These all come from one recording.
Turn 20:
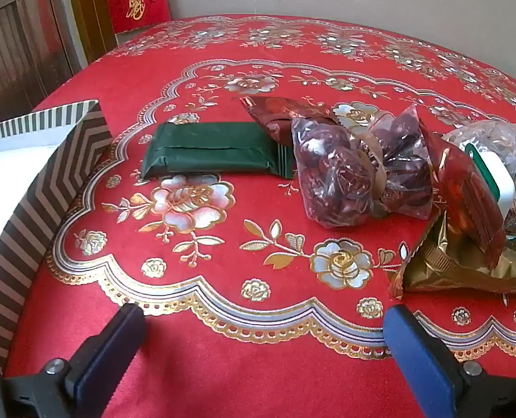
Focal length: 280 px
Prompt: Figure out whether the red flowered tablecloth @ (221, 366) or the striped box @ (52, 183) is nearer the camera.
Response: The red flowered tablecloth.

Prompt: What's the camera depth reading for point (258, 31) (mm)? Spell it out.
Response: Three hundred seventy-nine millimetres.

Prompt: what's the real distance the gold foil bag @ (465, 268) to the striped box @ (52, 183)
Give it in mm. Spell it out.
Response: Two hundred thirteen millimetres.

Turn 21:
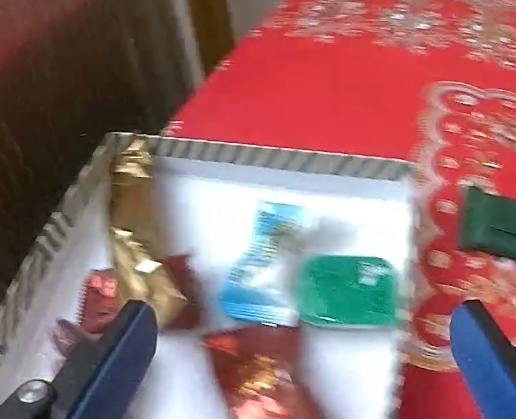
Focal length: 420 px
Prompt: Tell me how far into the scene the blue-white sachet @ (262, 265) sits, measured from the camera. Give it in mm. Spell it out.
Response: Two hundred twenty-eight millimetres.

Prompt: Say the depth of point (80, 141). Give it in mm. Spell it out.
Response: Five hundred forty-five millimetres.

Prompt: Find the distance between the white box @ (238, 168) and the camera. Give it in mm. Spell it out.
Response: Two hundred ninety-one millimetres.

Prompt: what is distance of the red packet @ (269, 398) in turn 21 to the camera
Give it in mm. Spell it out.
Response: One hundred eighty-five millimetres.

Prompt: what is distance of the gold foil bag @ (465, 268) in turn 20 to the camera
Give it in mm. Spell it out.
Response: Ninety-one millimetres.

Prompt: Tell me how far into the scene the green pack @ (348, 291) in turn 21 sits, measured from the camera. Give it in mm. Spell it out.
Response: Two hundred nineteen millimetres.

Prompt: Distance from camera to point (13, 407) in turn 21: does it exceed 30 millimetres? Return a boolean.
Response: True

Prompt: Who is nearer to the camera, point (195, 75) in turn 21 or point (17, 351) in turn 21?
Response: Point (17, 351) in turn 21.

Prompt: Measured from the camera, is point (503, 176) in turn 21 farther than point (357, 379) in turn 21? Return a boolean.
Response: True

